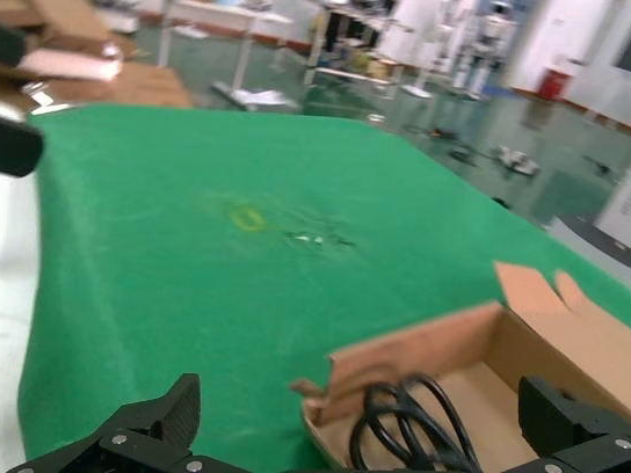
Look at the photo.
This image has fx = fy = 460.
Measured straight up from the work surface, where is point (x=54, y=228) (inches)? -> 1.1
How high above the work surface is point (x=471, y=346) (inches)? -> 0.9
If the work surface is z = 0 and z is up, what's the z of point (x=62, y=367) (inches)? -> 0.9
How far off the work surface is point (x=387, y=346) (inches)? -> 2.1
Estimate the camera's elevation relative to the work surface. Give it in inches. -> 9.8
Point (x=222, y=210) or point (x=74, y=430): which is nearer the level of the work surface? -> point (x=222, y=210)
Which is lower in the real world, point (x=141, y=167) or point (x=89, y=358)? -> point (x=141, y=167)
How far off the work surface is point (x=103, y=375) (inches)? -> 1.1
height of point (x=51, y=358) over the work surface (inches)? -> 0.8
